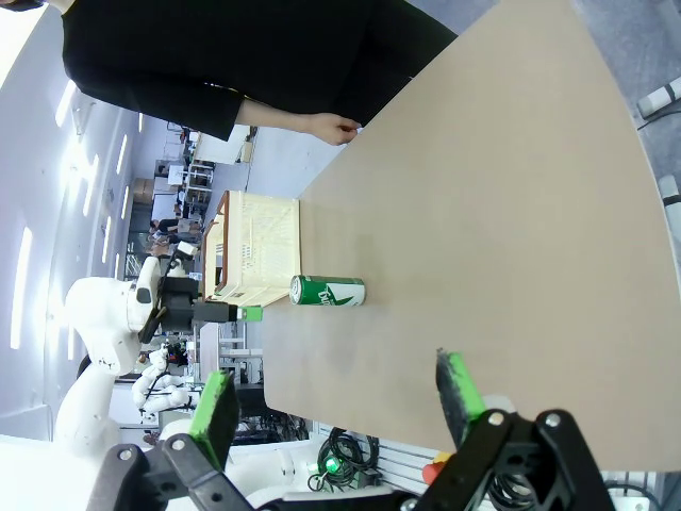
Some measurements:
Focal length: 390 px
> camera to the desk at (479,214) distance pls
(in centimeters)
46.2 cm.
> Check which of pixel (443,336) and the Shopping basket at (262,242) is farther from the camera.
The Shopping basket at (262,242).
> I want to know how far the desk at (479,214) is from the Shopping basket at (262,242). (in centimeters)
53.7 cm.
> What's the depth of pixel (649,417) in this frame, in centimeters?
23.4 cm.
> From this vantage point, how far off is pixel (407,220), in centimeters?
60.2 cm.
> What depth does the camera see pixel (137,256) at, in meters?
4.863 m.
